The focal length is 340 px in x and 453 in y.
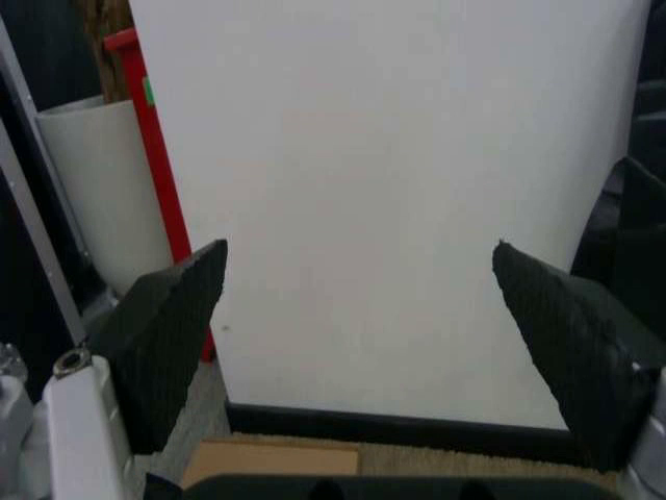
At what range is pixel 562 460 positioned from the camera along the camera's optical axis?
0.543 metres

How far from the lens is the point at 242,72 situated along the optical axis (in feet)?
1.485

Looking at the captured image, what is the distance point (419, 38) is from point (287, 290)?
337mm

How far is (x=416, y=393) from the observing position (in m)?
0.569

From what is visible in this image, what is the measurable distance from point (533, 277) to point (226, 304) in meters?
0.551

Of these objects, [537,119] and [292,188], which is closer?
[537,119]

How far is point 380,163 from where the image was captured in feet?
1.496

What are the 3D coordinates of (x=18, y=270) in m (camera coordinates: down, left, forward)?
(0.023, 0.656, 0.684)

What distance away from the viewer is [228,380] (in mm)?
653

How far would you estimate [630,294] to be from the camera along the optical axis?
38.1 cm

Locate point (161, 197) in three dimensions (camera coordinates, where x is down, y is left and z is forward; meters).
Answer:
(-0.095, 0.376, 0.728)

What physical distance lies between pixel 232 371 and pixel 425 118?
1.584ft

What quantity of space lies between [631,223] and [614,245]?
0.126ft

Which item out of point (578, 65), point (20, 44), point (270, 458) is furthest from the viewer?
point (20, 44)

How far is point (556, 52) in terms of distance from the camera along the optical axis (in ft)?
1.227

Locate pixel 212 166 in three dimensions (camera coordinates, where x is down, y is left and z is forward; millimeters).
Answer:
(-102, 184, 508)

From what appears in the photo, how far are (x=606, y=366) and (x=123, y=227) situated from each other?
0.909 meters

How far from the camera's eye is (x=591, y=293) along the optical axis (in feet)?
0.297

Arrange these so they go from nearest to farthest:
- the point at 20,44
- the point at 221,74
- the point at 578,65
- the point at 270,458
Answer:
the point at 578,65, the point at 221,74, the point at 270,458, the point at 20,44

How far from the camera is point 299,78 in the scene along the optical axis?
1.446 feet

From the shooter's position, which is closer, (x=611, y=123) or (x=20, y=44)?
(x=611, y=123)

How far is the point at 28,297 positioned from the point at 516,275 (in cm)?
93.0

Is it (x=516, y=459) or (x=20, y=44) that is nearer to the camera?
(x=516, y=459)
